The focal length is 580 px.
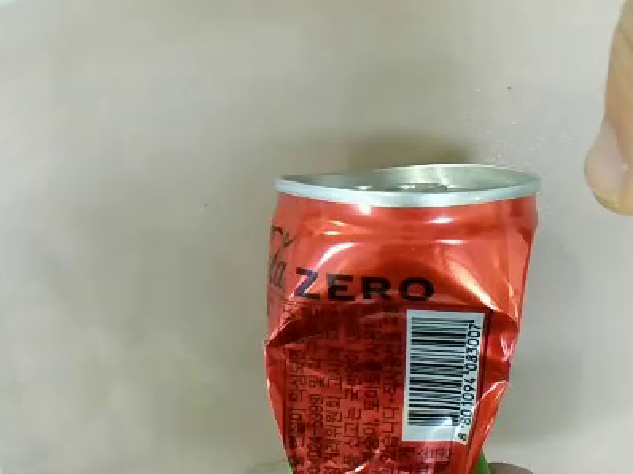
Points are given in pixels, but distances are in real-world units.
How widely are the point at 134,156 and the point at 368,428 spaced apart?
89mm

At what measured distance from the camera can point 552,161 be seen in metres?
0.131

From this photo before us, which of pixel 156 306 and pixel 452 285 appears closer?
pixel 452 285

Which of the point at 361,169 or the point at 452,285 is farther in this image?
the point at 361,169

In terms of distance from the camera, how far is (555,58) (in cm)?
12.5

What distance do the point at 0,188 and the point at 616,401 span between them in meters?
0.185

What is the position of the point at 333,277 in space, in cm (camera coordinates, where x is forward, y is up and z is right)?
(9.0, -0.6, 0.3)

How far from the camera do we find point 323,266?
9.0 cm

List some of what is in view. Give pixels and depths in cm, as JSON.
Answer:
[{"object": "dented red soda can", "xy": [395, 358], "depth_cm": 9.1}]

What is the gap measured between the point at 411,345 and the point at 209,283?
71mm

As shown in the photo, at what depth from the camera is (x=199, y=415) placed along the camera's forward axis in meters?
0.157

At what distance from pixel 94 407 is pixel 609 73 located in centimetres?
17.0

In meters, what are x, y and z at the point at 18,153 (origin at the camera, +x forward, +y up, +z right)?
(0.142, 0.024, -0.081)

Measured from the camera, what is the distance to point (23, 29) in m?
0.133

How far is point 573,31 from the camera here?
0.123m

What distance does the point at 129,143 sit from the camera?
13.9 cm

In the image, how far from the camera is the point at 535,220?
96 millimetres

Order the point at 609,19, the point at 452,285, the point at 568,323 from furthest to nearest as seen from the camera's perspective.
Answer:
1. the point at 568,323
2. the point at 609,19
3. the point at 452,285
